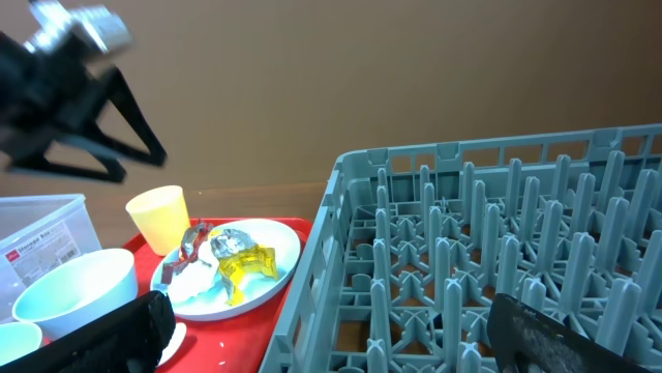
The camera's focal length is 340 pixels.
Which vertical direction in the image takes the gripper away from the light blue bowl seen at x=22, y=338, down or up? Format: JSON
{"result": "up"}
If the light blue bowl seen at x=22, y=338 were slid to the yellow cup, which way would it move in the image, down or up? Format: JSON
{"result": "up"}
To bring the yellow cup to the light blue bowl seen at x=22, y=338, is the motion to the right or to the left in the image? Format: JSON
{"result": "left"}
